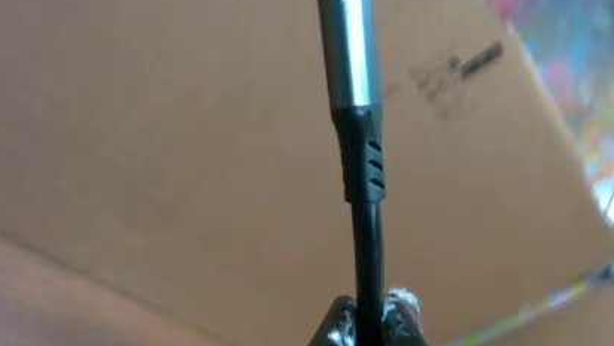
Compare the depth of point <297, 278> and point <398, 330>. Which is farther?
Point <297, 278>
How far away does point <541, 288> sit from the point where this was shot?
~38.3 in
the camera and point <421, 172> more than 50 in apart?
No
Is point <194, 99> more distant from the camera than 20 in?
Yes
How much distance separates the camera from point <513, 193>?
~30.9 in
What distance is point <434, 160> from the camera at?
~28.8 in
